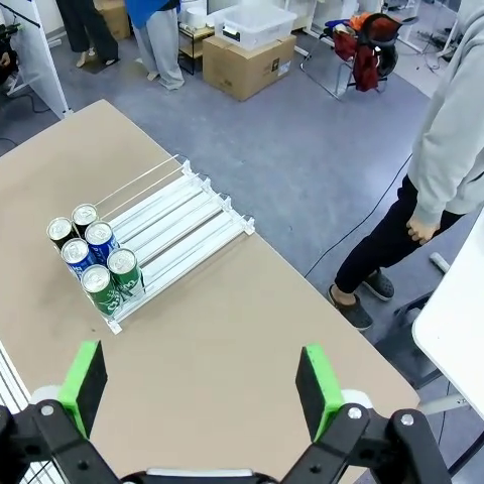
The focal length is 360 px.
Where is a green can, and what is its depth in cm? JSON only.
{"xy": [98, 284], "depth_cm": 59.8}
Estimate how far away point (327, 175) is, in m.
2.051
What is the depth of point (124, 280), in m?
0.632
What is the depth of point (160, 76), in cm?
237.8
